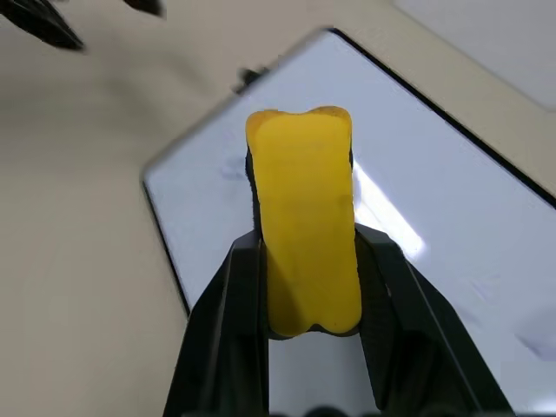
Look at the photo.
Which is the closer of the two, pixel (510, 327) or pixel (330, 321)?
It looks like pixel (330, 321) is nearer.
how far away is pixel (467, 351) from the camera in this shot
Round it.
Close to 6 cm.
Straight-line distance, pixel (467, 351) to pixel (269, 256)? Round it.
They're about 4 cm apart.
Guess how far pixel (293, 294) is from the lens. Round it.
I'd say 8 cm.
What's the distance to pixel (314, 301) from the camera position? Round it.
I'd say 8 cm.
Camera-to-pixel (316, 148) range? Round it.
Approximately 9 cm.
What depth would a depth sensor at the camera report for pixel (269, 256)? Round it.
About 8 cm.
